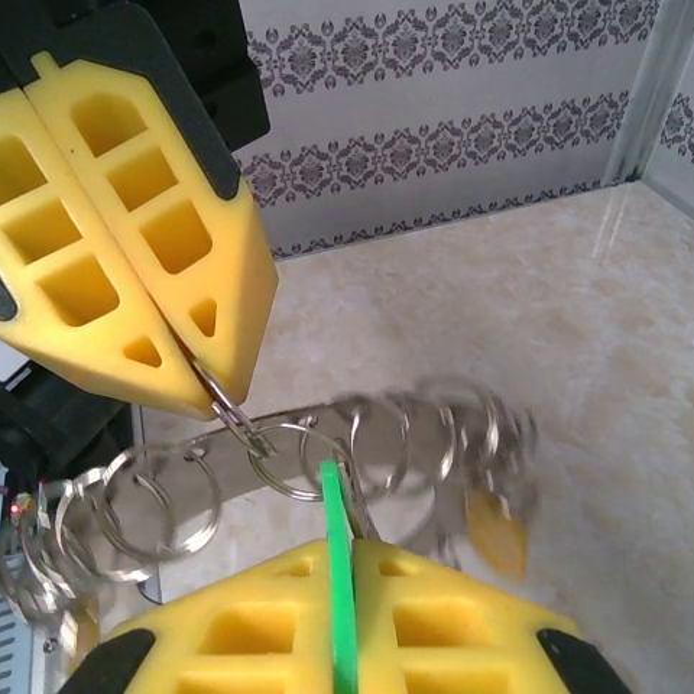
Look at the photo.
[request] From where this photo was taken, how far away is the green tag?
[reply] 2.5in
